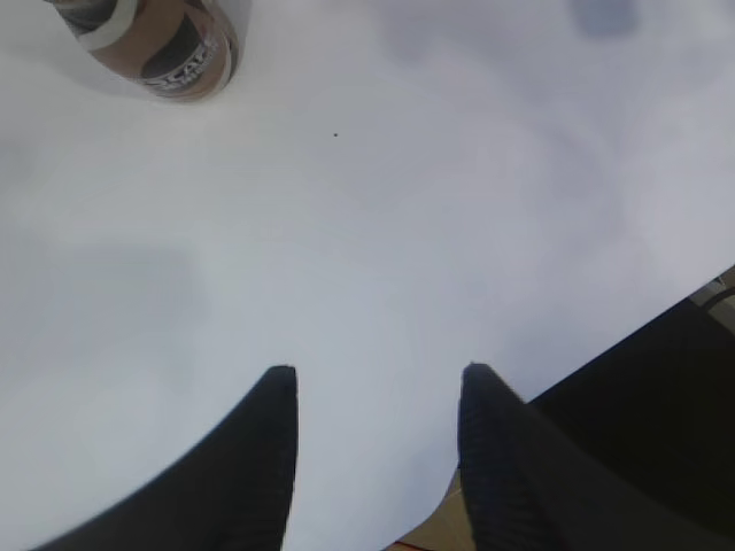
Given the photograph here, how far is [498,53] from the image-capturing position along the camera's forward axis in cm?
31.8

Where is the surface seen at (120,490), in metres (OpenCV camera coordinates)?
(-0.148, 0.140, 0.340)

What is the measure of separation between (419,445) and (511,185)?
163 mm

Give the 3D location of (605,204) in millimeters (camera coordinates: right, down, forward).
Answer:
(136, -29, 326)

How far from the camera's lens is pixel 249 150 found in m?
0.323

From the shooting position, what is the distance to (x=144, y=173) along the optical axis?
0.324 metres

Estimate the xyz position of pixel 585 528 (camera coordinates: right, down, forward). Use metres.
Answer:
(0.025, 0.031, 0.065)

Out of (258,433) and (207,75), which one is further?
(207,75)

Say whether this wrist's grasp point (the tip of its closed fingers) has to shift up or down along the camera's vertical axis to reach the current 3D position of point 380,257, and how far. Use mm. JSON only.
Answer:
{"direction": "up", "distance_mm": 31}

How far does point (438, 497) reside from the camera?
34.1 cm

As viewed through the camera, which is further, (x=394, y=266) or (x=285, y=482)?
(x=394, y=266)

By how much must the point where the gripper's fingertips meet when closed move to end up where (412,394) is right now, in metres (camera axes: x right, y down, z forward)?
(0.024, 0.050, 0.215)

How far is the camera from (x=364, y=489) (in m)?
0.340

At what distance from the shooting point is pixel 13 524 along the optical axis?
1.121 ft

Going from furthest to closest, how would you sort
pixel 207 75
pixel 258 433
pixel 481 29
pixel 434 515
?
pixel 434 515
pixel 481 29
pixel 207 75
pixel 258 433

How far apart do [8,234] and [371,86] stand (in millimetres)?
224

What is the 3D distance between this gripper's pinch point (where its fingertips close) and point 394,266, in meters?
0.210

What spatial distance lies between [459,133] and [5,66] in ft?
0.847

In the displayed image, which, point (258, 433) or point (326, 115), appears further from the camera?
point (326, 115)

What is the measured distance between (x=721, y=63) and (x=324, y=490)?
0.335 m

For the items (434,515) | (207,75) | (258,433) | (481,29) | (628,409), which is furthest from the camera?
(628,409)

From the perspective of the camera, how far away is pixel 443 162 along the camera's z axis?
0.323m

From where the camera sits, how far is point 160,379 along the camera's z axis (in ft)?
1.096

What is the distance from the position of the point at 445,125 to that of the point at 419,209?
1.95 inches

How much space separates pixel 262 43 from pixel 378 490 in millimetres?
269

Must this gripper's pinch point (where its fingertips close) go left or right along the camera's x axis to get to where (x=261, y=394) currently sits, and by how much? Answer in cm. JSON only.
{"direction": "left", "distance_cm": 2.2}

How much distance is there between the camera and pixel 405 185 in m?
0.324
